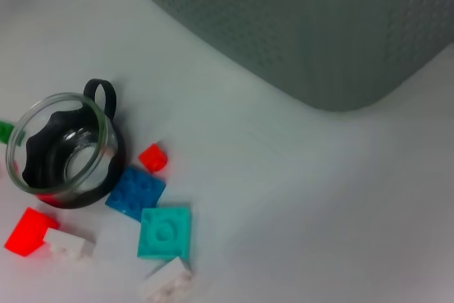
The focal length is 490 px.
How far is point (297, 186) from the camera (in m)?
0.319
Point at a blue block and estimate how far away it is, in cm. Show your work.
Location: (138, 191)
Edges: (125, 214), (145, 173)
Apparent span = sqrt((145 - 125)^2 + (214 - 173)^2) = 46 px
True span ≈ 3.1 cm
Depth = focal length * true span / apparent span = 490 * 3.1 / 46 = 33.0 cm
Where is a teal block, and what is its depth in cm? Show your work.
Location: (165, 225)
Edges: (164, 208), (164, 259)
Apparent span = 259 - 208 = 51 px
True span ≈ 3.2 cm
Depth = focal length * true span / apparent span = 490 * 3.2 / 51 = 30.7 cm
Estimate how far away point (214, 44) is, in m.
0.369
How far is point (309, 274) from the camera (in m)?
0.293
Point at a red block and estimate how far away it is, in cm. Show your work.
Location: (26, 236)
Edges: (17, 226), (42, 241)
Apparent span = sqrt((42 - 17)^2 + (241 - 226)^2) = 29 px
True span ≈ 2.1 cm
Depth = focal length * true span / apparent span = 490 * 2.1 / 29 = 35.5 cm
